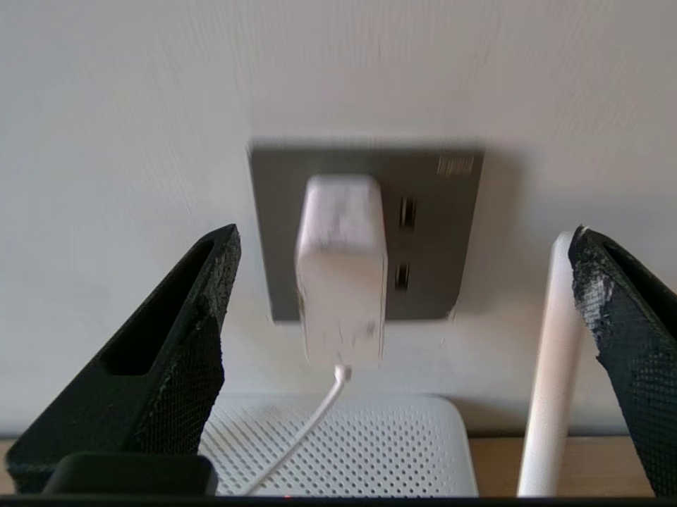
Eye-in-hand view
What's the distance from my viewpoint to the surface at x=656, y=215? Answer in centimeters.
21.9
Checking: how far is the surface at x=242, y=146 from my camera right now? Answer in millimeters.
205
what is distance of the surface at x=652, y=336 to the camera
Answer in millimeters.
79
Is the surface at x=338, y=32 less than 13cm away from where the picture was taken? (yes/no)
no
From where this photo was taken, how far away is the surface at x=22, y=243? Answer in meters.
0.235
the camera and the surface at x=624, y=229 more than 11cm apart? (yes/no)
yes
